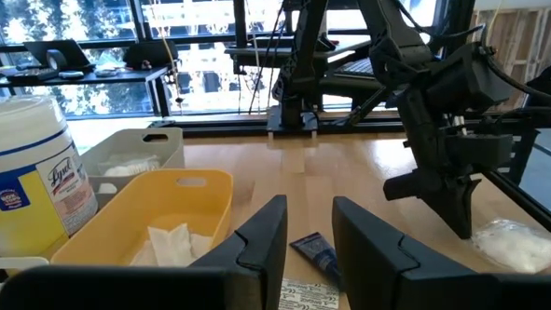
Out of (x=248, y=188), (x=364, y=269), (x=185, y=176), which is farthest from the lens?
(x=248, y=188)

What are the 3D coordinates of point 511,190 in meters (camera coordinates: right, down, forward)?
(0.395, 0.059, 0.492)

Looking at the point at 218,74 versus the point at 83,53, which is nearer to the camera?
the point at 83,53

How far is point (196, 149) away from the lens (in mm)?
709

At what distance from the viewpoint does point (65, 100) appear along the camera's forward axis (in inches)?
132.50

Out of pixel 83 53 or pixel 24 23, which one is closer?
pixel 83 53

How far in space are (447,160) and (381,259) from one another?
1.123ft

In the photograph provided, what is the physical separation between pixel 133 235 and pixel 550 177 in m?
2.733

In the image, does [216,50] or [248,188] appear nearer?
[248,188]

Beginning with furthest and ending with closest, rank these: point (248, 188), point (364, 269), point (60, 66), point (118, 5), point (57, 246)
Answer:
point (118, 5), point (60, 66), point (248, 188), point (57, 246), point (364, 269)

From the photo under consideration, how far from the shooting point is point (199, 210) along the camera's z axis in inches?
18.29

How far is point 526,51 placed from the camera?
3085mm

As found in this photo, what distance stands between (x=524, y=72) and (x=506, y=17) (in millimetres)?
631

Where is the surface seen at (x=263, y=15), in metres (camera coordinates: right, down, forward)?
(-0.111, -1.283, 2.760)

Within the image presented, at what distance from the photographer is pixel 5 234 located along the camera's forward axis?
1.001 ft

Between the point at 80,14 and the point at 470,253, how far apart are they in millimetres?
3823

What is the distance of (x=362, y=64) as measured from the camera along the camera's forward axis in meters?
1.102

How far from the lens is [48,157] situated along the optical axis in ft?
1.009

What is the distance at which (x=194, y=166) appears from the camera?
63.5 centimetres

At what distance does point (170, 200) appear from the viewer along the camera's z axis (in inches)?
18.07

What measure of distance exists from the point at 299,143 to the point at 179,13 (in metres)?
2.895

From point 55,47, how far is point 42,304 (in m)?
2.652

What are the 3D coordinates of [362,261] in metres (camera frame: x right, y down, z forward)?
(0.022, 0.027, 0.076)
